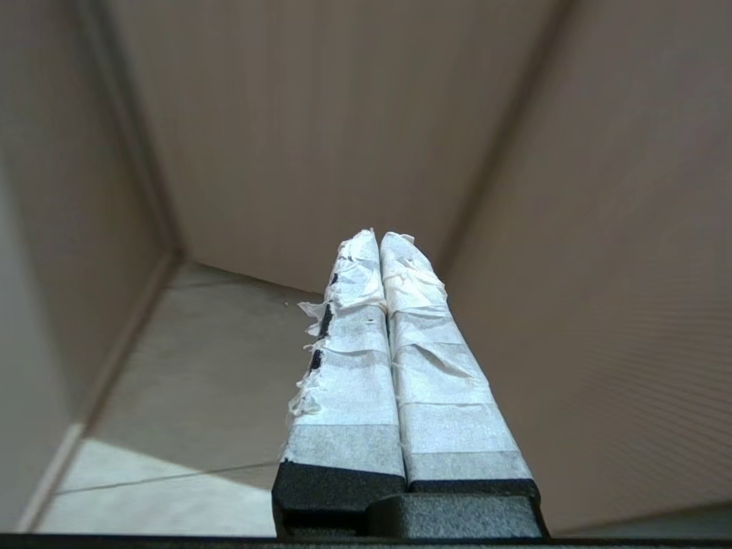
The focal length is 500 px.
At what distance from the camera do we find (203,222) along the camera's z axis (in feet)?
2.53

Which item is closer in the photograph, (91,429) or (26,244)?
(26,244)

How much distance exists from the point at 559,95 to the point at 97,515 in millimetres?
790

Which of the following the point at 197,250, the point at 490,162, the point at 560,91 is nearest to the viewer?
the point at 560,91

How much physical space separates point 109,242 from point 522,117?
0.56 meters

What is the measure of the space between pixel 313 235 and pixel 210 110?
0.784ft

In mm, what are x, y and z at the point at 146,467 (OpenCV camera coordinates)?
(-335, 292, 727)

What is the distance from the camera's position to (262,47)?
479 mm

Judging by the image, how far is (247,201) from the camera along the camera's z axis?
2.291 feet

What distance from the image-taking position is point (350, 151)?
57.5 cm

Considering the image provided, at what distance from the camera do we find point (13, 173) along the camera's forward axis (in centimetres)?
46.8

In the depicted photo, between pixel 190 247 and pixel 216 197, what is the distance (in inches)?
7.09

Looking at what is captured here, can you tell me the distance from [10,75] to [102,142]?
0.547 ft

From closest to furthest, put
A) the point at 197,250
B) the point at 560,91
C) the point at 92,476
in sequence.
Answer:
the point at 560,91 < the point at 92,476 < the point at 197,250

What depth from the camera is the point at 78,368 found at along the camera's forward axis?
2.243 ft

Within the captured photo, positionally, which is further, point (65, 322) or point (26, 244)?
point (65, 322)

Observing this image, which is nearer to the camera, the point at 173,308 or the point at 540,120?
the point at 540,120

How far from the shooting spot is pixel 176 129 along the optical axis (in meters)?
0.60

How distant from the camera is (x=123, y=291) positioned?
2.479 feet

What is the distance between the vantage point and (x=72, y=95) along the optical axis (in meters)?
0.52

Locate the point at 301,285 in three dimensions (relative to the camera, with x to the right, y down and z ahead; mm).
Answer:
(-115, 19, 869)

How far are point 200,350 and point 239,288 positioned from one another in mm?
139

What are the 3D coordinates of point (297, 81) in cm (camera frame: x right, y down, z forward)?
(-7.1, -19.7, 50.6)
